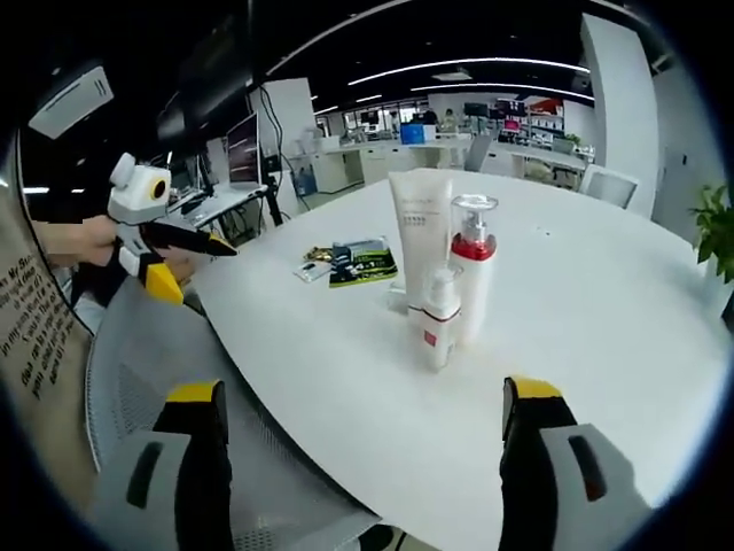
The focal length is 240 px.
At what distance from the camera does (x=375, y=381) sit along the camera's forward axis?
0.793 feet

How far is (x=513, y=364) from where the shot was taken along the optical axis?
0.219 metres

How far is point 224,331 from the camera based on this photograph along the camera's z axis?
34.3 centimetres

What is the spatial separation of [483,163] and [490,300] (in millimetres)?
1833

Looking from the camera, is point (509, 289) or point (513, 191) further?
point (513, 191)

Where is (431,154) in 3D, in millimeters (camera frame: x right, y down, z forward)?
(826, -1488, 2630)

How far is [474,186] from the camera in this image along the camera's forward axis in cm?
79.0

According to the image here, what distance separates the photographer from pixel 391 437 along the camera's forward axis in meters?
0.185

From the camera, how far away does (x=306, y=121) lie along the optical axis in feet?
12.339

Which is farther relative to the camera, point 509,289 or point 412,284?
point 509,289

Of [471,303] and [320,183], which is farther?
[320,183]

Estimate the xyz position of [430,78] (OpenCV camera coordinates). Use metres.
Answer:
(1.552, -4.627, 4.127)

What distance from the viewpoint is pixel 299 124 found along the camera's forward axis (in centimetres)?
369.8

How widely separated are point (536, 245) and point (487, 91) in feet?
19.799

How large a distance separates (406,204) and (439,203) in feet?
0.104

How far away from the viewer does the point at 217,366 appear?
28.5cm

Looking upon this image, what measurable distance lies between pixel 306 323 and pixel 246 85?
57.6 cm

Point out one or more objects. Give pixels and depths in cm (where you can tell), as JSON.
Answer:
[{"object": "grey mesh chair", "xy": [161, 343]}, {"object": "red collar", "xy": [473, 248], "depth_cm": 19.3}, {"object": "tall white tube", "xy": [419, 230], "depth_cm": 22.5}, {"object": "red label", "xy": [430, 338], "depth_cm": 21.4}]
